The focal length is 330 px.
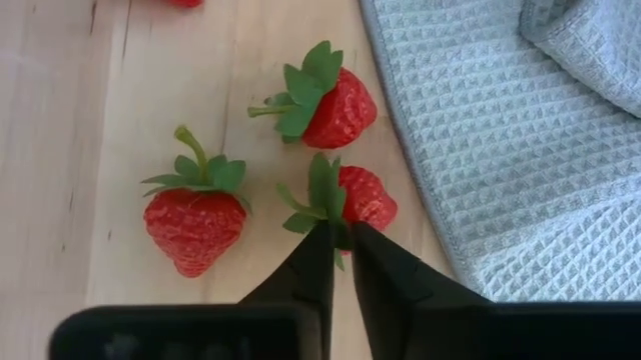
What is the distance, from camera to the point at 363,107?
120mm

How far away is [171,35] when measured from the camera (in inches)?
5.06

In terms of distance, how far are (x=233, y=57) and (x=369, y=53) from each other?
5.7cm

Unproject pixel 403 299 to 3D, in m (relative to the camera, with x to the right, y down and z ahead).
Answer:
(0.016, 0.024, 0.064)

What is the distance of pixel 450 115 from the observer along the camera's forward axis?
0.142 m

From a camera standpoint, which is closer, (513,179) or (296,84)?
(296,84)

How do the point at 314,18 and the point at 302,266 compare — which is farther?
the point at 314,18

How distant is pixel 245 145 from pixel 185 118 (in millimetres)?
25

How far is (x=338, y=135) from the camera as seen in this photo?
0.397ft

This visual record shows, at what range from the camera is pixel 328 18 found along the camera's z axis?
139 millimetres

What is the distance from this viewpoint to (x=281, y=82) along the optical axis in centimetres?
13.5

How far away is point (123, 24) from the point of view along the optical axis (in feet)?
0.412

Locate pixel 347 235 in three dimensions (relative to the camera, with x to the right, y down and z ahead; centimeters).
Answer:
(0.9, 1.9, 11.0)

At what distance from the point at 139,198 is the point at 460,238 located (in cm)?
12.9

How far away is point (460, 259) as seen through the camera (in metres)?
0.137

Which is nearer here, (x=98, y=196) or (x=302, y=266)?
(x=302, y=266)

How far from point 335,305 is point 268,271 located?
3.1 cm

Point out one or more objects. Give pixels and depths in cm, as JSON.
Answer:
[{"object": "grey waffle-weave cloth", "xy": [521, 150], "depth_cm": 14.4}, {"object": "strawberry", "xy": [363, 196], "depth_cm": 11.7}]
